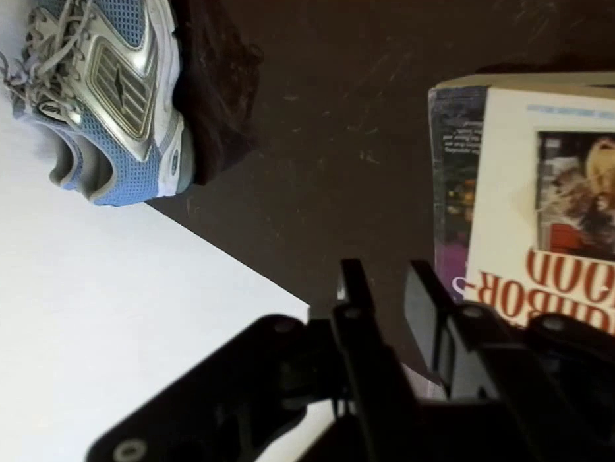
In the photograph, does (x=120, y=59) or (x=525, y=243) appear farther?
(x=120, y=59)

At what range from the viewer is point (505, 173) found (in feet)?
0.76

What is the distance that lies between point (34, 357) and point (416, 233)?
618 mm

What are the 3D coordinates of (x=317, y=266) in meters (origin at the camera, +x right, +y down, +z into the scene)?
(0.009, 0.032, 0.436)

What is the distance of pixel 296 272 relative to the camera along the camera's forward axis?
46.2cm

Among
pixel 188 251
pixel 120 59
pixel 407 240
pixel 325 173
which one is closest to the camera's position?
pixel 407 240

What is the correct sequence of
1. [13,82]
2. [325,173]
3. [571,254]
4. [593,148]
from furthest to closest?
[13,82] → [325,173] → [571,254] → [593,148]

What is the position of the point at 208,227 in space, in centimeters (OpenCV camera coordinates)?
(-11.2, -0.4, 54.6)

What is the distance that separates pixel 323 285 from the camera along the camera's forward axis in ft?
1.44

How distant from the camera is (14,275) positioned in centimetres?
63.3

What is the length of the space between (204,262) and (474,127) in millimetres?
688

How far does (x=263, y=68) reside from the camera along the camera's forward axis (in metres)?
0.39

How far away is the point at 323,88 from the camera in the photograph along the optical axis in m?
0.35

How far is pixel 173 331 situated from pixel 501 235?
2.402 ft

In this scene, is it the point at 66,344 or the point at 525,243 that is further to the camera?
the point at 66,344

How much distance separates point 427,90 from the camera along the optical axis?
0.29 metres

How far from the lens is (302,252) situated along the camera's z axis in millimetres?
444

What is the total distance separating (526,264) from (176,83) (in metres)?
0.36

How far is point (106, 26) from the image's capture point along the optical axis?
0.41 metres

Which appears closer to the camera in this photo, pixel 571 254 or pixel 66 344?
pixel 571 254

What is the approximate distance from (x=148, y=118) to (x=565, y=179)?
365mm

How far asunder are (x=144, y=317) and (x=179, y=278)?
0.09 metres

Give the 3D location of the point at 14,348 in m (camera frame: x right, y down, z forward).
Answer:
(-0.410, 0.164, 0.670)
